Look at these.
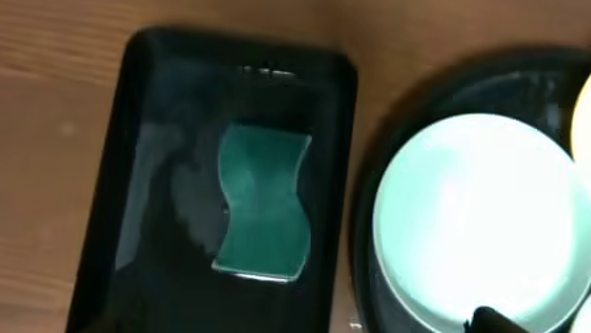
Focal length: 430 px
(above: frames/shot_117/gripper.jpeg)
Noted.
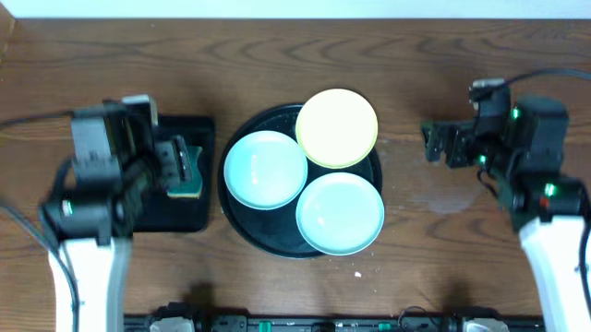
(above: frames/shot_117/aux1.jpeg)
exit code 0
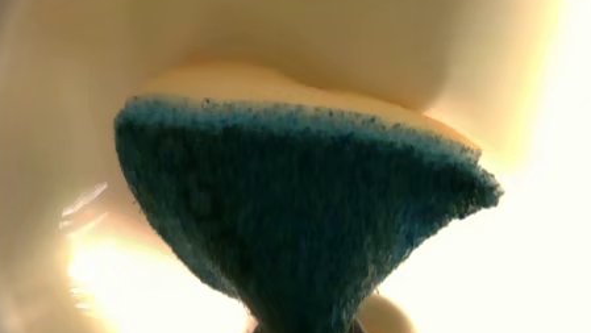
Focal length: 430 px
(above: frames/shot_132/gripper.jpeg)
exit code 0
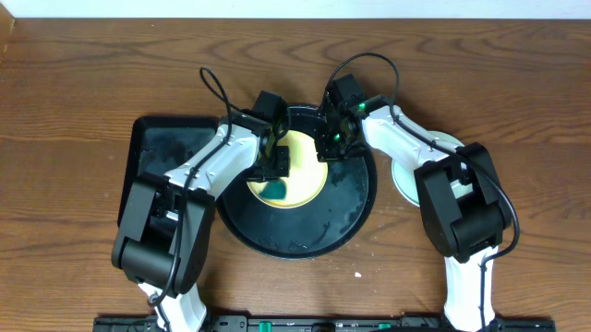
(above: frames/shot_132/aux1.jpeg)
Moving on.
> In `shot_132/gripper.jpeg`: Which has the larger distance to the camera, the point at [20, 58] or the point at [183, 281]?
The point at [183, 281].
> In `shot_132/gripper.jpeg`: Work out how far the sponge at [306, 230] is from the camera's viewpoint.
7.1 centimetres.
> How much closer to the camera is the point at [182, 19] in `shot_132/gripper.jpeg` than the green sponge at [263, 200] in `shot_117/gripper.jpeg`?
25.2 centimetres.
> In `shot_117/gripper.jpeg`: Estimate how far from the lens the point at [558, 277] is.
34.9 centimetres.
